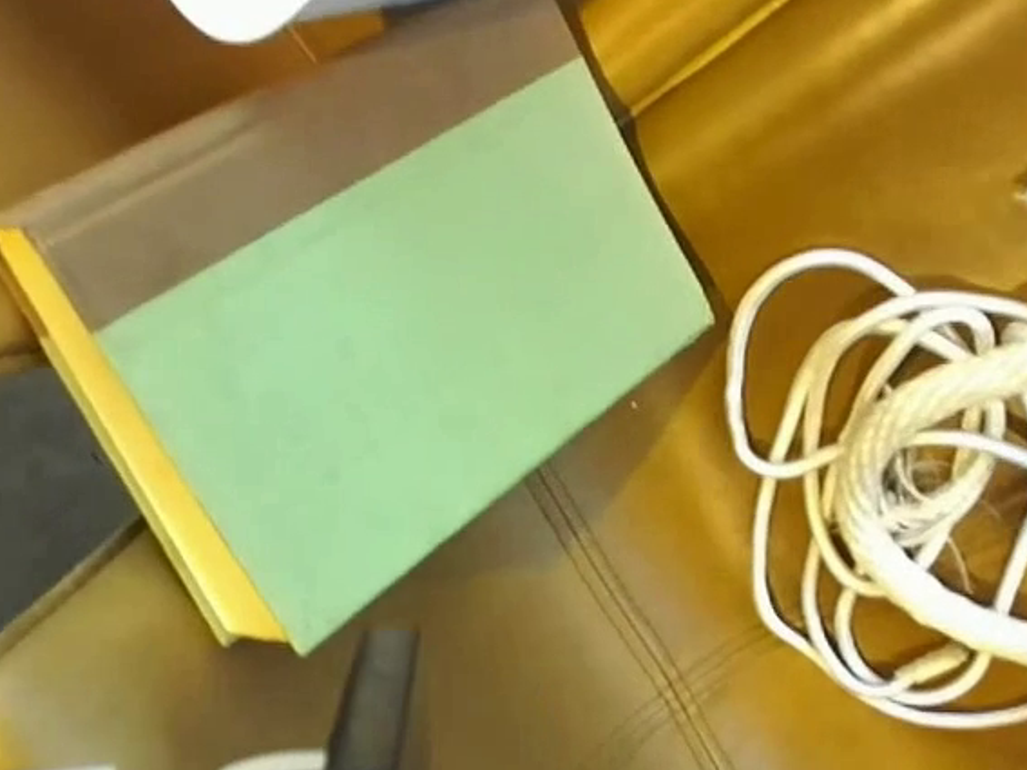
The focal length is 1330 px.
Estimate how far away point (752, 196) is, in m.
0.51
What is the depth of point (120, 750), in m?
0.39
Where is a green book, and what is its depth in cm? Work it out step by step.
Location: (357, 287)
Opposite edges: (257, 94), (473, 514)
Span in the image = √((473 - 257)² + (514 - 94)²) = 472 px
True span ≈ 14.6 cm
Distance = focal length · true span / span in the image = 1330 · 14.6 / 472 = 41.1 cm
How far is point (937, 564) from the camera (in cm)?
54.1
